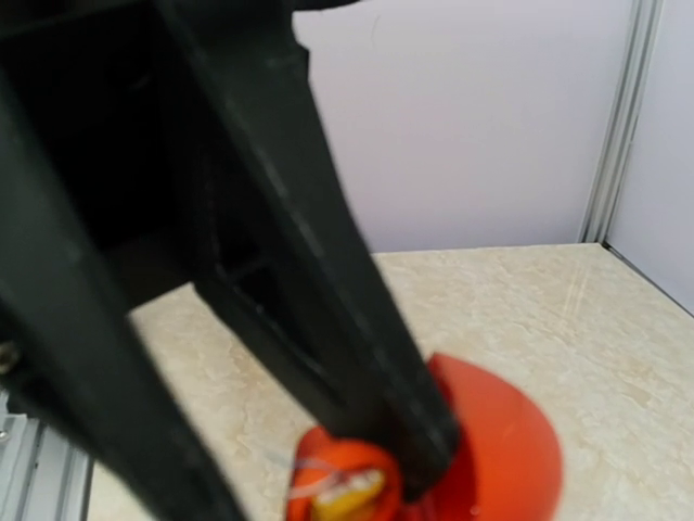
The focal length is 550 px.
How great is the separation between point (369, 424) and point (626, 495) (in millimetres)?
439

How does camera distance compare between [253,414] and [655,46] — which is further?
[655,46]

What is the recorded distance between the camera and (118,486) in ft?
1.26

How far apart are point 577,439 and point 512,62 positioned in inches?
20.18

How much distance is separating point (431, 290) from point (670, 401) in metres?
0.30

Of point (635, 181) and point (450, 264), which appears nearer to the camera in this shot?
point (450, 264)

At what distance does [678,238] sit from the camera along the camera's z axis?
0.73 meters

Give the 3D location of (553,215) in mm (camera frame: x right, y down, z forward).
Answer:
(347, -74, 871)

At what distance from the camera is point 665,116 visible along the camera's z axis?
734 millimetres

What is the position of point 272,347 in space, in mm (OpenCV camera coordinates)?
(-12, 15, 93)

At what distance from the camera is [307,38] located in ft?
2.13

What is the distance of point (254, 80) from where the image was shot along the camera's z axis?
73 mm

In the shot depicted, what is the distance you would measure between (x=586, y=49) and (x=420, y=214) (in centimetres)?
35.0

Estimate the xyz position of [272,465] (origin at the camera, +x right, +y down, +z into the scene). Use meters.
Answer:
(-0.054, 0.160, 0.418)

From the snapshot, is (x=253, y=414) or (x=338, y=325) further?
(x=253, y=414)

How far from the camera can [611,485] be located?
1.349 ft

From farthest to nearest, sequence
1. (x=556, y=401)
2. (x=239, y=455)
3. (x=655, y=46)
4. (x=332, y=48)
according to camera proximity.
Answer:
(x=655, y=46)
(x=332, y=48)
(x=556, y=401)
(x=239, y=455)

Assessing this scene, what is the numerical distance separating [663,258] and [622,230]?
10.3 centimetres

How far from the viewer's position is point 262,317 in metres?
0.10

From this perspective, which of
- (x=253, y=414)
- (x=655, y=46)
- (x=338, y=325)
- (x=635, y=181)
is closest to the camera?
(x=338, y=325)

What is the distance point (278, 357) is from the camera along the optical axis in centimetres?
9.2

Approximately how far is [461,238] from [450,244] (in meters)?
0.02

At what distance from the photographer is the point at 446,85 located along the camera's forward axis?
0.72 m
